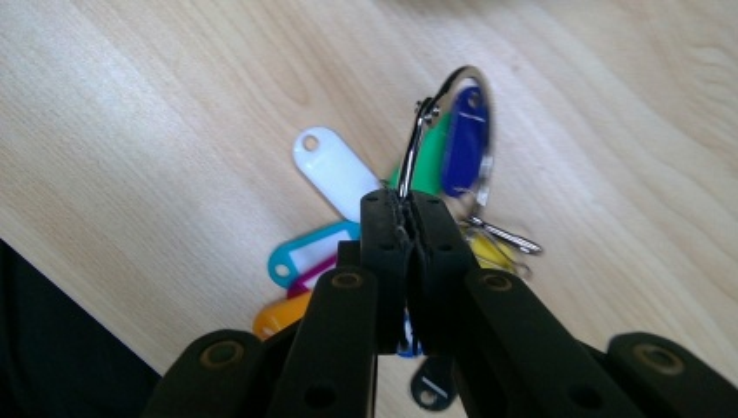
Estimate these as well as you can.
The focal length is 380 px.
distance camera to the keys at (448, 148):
16 cm.
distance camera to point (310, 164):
16 cm.
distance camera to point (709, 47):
17 cm.
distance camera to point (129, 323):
17 cm.
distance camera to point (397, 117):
16 cm.
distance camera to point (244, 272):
17 cm.
